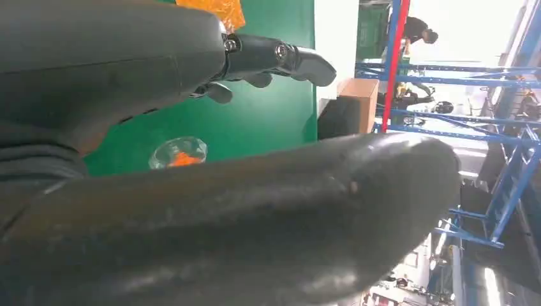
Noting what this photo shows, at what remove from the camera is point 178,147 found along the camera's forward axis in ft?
0.95

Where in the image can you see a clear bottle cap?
(178, 153)

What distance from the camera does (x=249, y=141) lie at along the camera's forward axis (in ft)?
1.60

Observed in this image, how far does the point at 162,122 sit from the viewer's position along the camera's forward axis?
0.30 meters
